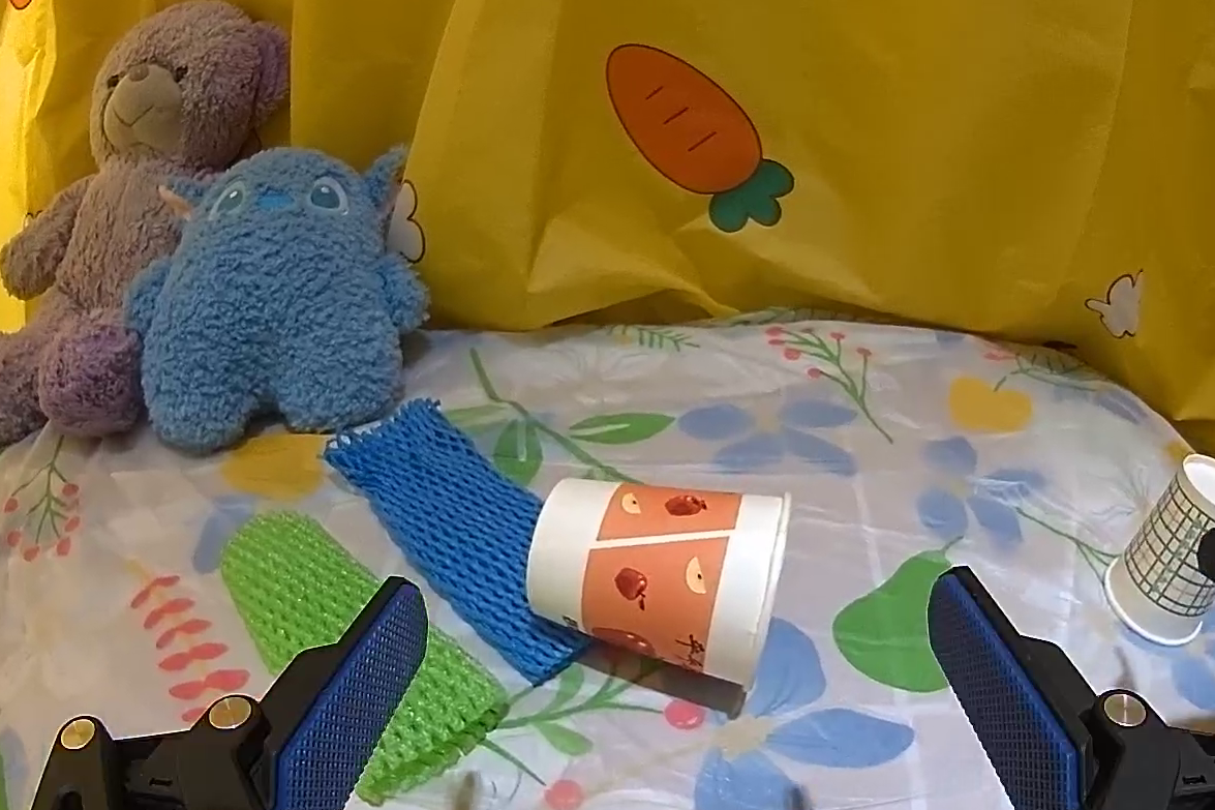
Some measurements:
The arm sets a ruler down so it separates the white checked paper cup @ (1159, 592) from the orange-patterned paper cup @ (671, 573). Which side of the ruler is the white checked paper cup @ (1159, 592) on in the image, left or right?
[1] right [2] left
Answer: 1
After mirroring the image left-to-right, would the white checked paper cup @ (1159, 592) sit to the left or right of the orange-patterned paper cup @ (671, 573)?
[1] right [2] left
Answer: 2
